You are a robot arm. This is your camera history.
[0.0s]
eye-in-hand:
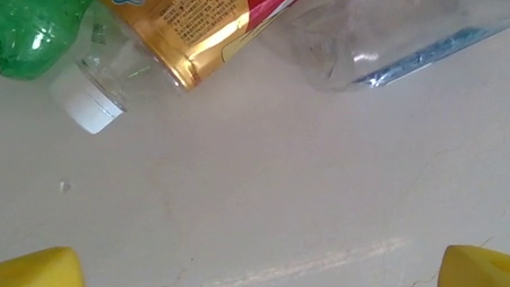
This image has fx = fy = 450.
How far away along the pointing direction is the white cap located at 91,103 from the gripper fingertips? 92 mm
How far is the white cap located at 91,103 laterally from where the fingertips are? left by 67 mm
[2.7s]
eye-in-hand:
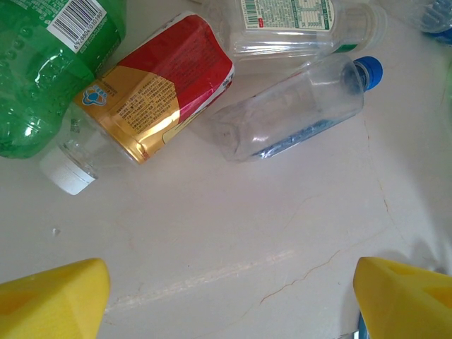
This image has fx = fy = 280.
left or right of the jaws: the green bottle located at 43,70 left
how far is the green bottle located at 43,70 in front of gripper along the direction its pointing 83 mm
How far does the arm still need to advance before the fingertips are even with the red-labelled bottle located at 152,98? 92 mm
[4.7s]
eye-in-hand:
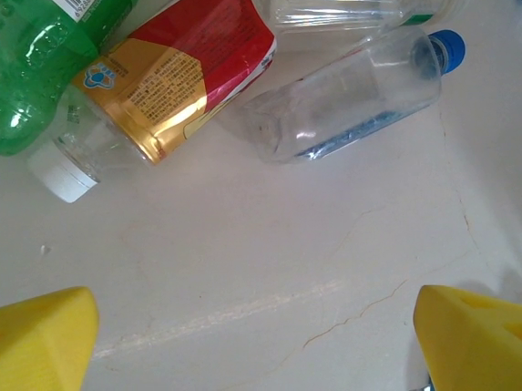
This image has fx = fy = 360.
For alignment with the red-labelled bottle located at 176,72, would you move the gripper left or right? left
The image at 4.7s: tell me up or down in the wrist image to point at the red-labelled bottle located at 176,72 up
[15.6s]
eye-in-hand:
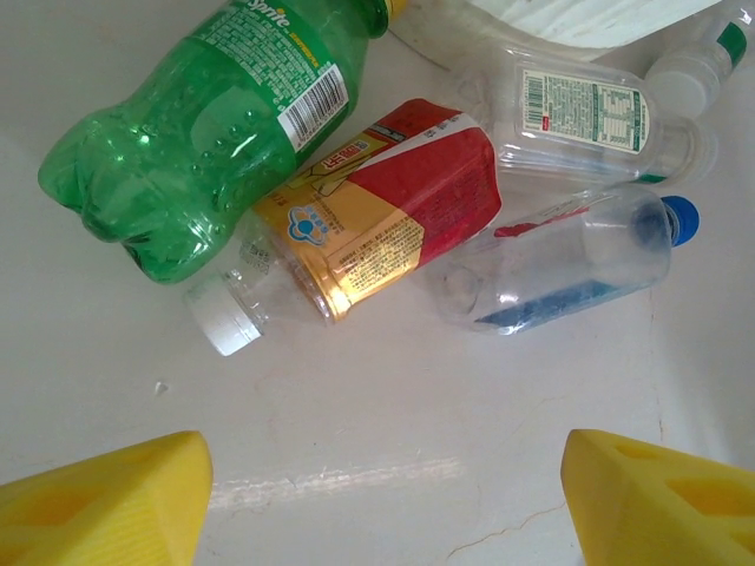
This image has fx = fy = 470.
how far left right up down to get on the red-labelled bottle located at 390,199 right by 2 mm and up by 25 mm
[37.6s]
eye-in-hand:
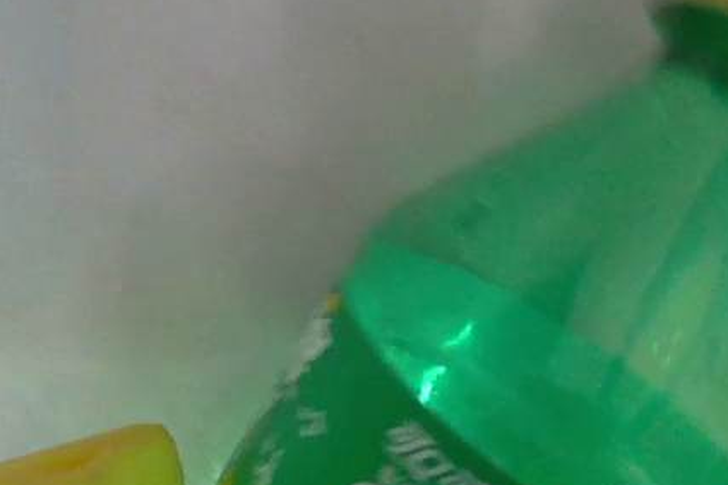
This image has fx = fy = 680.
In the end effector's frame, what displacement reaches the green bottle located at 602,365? right by 12 mm, up by 28 mm and back by 15 mm
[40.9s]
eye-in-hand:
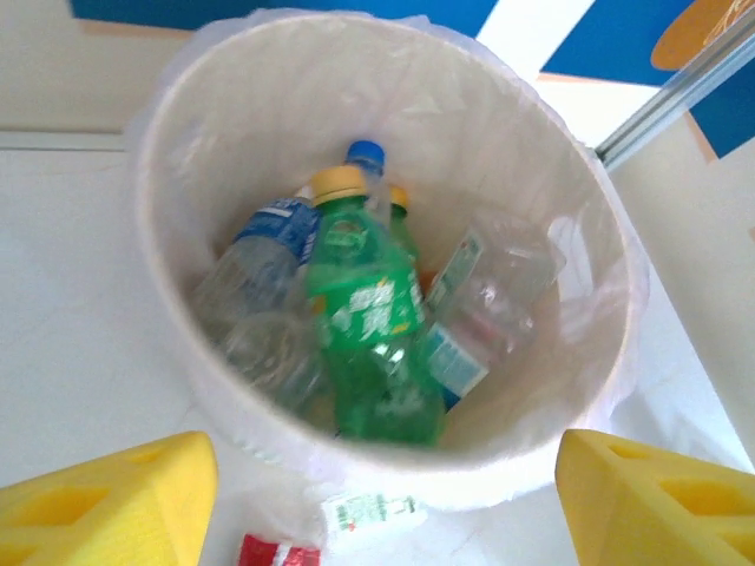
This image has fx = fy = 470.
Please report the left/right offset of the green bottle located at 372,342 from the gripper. left by 6 mm
